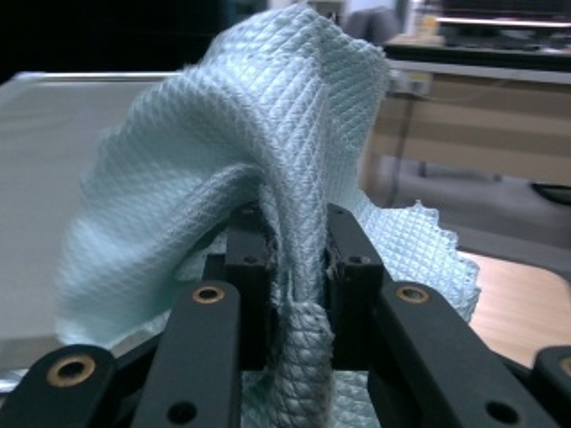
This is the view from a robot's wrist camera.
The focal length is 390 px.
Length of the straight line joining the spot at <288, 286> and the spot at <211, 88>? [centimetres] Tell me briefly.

Best guess: 5.1 cm.

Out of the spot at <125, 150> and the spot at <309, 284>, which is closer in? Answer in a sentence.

The spot at <309, 284> is closer.

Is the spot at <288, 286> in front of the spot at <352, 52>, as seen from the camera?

yes

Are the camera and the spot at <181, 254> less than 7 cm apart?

no

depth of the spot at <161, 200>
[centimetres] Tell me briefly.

Approximately 11.6 cm.

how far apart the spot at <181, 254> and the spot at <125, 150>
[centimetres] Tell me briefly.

roughly 3.7 cm

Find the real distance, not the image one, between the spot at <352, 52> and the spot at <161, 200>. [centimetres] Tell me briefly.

About 7.7 cm, straight-line.

